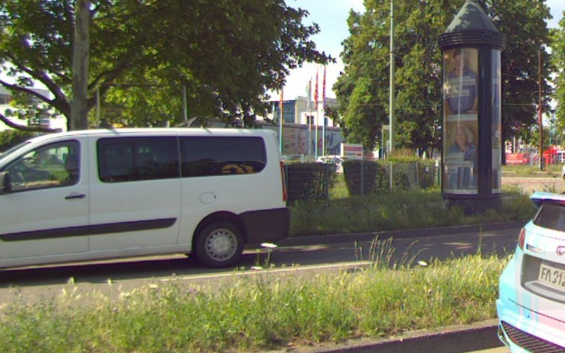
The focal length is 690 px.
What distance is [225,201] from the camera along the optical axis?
1013 centimetres

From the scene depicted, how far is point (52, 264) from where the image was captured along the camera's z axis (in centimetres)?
955

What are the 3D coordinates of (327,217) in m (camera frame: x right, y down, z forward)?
(0.69, 0.60, 10.56)

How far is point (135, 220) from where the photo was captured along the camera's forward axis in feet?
32.1

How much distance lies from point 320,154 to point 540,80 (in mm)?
70240

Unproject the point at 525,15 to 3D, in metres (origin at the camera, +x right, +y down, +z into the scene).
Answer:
(27.11, -17.44, 73.73)

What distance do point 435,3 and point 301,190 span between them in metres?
63.1

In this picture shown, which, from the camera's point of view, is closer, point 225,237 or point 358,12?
point 225,237

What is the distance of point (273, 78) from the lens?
64.2ft

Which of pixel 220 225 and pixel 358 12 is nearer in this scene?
pixel 220 225

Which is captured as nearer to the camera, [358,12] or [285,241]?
[285,241]

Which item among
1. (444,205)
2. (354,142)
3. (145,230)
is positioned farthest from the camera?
(354,142)

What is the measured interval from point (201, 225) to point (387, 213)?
5.10 meters

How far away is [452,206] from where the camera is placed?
14936 mm

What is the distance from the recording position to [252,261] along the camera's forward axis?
10190mm

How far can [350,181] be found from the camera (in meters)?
28.8

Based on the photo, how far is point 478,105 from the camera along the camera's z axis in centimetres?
1598

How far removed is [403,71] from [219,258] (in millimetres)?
70464

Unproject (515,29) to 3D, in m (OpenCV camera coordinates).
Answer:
(24.89, -15.32, 70.76)

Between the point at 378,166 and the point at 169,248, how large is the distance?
2086 cm

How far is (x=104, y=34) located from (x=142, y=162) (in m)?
12.5

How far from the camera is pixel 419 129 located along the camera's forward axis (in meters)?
73.6

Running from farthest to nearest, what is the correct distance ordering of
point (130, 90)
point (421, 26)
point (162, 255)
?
point (421, 26), point (130, 90), point (162, 255)
